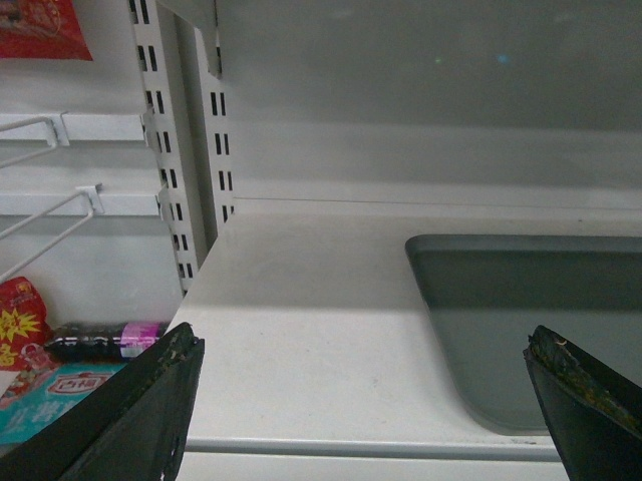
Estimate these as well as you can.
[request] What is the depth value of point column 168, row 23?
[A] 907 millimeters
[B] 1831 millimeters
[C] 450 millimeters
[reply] [C]
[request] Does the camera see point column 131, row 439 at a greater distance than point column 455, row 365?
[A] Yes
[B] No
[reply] [B]
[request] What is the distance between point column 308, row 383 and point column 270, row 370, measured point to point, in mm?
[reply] 32 millimeters.
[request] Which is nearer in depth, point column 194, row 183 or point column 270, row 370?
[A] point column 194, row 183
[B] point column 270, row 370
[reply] [B]
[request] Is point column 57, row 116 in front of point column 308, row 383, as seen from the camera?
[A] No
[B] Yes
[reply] [A]
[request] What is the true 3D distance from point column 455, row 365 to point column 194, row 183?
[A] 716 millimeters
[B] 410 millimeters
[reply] [B]
